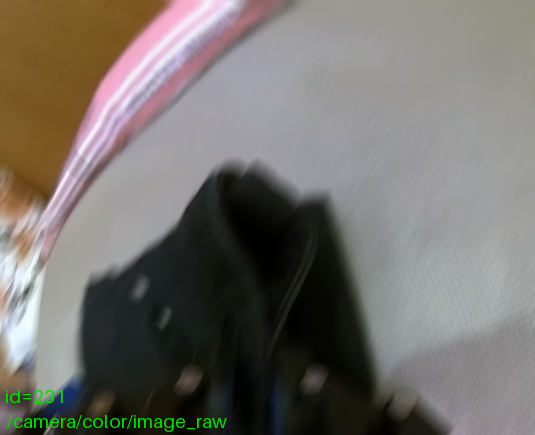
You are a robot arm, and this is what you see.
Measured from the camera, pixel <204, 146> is 11.3 inches away.
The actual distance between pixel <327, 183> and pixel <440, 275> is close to 3.5 inches.
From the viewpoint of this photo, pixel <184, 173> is 11.4 inches away.
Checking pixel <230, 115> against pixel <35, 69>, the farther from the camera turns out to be pixel <35, 69>.
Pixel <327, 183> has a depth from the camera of 7.1 inches.
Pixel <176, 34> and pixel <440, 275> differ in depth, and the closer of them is pixel <440, 275>.
